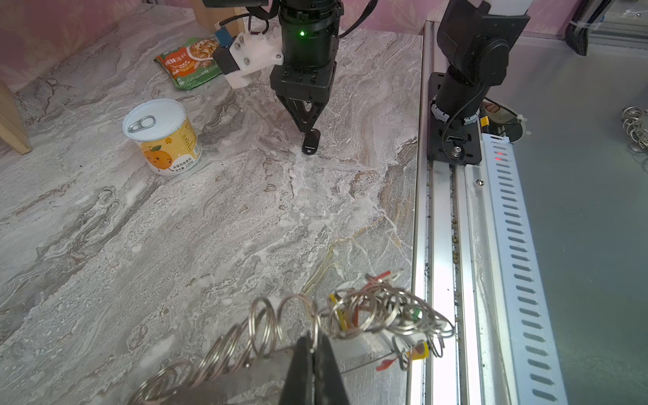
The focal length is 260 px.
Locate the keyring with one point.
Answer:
(372, 313)

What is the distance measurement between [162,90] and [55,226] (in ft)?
0.865

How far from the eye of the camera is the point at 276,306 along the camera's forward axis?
262 mm

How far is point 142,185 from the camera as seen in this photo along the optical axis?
34.0 cm

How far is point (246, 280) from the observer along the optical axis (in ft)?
0.905

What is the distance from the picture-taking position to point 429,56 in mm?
525

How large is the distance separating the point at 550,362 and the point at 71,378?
431mm

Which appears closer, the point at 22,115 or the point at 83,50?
the point at 22,115

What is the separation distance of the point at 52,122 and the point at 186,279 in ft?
1.233

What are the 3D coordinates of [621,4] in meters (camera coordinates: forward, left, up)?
(0.652, -0.718, 0.447)

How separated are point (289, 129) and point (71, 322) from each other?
1.086ft

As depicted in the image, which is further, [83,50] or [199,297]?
[83,50]

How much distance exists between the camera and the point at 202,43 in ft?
1.649

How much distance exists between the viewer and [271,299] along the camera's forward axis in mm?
266

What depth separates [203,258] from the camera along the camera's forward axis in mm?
287

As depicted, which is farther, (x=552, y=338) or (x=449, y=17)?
(x=449, y=17)

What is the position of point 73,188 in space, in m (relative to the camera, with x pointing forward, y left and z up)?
(0.334, 0.335, 0.017)

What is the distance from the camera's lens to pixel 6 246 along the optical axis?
11.34 inches
